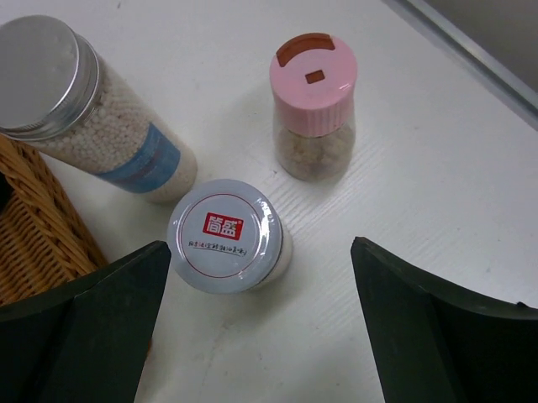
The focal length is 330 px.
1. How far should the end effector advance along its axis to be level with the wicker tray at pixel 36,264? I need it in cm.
6.0 cm
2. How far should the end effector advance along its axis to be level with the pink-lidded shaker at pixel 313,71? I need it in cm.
8.4 cm
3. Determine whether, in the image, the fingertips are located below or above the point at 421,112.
Below
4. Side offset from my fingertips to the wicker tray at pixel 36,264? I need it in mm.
194 mm left
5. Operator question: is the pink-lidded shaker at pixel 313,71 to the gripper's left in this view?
No
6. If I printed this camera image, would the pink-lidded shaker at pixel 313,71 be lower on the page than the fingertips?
No
